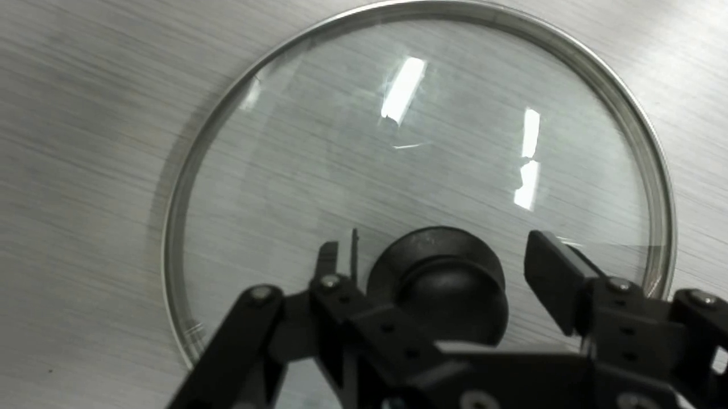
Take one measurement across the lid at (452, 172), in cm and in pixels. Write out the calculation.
Real size ≈ 24.1 cm
Opposite edges: (175, 188), (663, 161)
Apparent size = sqrt((663 - 175)^2 + (188 - 161)^2) = 489 px
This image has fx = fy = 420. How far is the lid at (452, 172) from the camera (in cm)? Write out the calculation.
Distance = focal length * real size / apparent size = 420 * 24.1 / 489 = 20.7 cm
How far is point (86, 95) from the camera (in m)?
0.186
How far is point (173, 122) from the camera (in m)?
0.191
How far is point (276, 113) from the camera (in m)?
0.194
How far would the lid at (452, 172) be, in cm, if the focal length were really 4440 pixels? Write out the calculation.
Distance = focal length * real size / apparent size = 4440 * 24.1 / 489 = 218.8 cm
